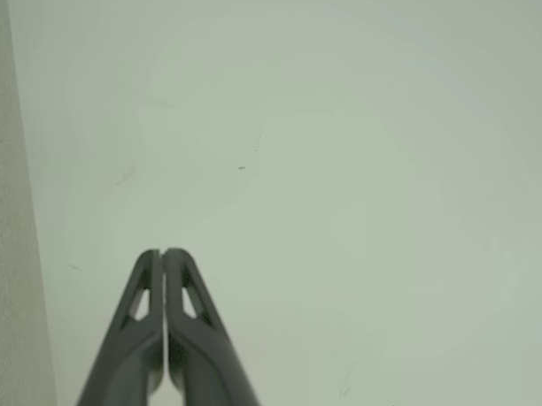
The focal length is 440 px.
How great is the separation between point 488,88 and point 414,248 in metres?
0.208

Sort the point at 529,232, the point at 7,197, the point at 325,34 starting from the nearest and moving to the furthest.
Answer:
the point at 7,197 < the point at 325,34 < the point at 529,232

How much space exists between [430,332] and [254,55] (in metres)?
0.458

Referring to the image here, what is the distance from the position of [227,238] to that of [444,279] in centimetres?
29.1

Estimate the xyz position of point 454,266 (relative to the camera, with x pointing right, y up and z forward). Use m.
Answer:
(0.232, -0.083, 0.648)

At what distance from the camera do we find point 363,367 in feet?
2.285

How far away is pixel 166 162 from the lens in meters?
0.542

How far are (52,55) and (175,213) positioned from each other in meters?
0.252

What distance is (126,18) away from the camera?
1.526 feet

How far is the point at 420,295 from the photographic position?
65.9 centimetres

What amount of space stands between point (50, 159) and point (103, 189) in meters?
0.079

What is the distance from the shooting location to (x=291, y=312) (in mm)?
643

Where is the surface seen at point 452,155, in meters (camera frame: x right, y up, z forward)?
(0.204, 0.056, 0.574)

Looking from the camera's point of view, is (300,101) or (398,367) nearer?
(300,101)

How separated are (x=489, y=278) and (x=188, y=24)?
510mm

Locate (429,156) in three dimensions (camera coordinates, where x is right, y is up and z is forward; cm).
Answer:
(17.8, 5.5, 57.1)

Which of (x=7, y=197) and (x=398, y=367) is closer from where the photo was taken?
(x=7, y=197)

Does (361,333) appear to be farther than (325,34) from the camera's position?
Yes

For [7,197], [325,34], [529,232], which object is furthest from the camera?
[529,232]

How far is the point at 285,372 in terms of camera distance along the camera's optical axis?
68.2 centimetres

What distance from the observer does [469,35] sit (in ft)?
1.706

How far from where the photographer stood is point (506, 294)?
2.227 ft

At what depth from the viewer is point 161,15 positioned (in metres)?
0.472
